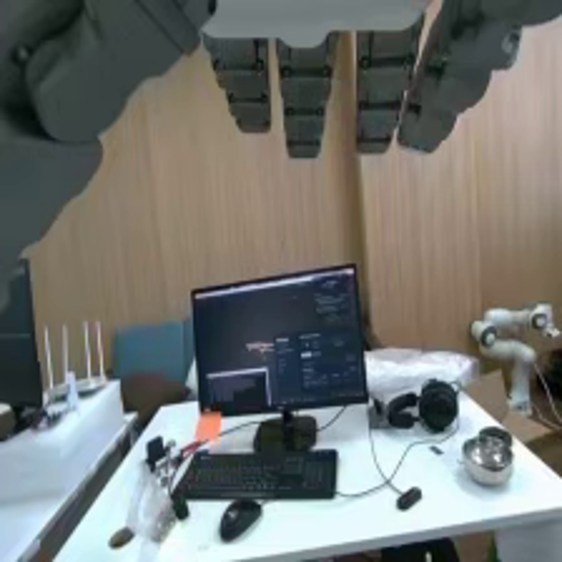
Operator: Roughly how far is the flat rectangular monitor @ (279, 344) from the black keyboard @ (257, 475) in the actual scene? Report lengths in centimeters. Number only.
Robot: 30.2
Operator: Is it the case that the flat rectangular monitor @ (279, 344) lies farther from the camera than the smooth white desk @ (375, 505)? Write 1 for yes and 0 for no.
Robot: 1
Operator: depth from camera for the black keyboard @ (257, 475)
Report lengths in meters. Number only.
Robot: 0.951
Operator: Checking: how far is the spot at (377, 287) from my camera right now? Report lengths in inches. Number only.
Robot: 104.4
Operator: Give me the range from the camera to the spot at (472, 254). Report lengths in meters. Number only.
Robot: 2.678
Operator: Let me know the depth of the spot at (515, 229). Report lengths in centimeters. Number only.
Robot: 274.6
